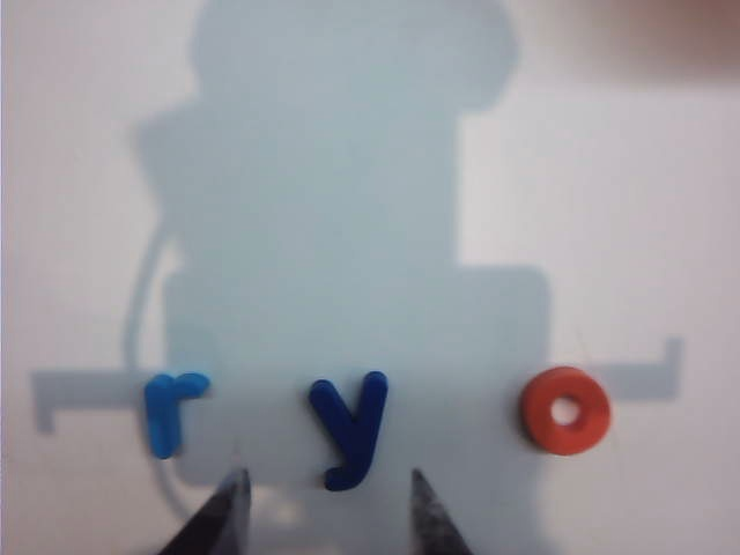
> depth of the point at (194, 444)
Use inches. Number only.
6.1
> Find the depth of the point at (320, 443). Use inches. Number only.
6.2
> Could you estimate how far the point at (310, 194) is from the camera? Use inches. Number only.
5.8
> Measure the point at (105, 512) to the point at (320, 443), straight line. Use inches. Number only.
2.7
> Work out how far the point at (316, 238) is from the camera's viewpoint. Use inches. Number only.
5.8
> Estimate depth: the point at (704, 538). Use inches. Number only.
6.6
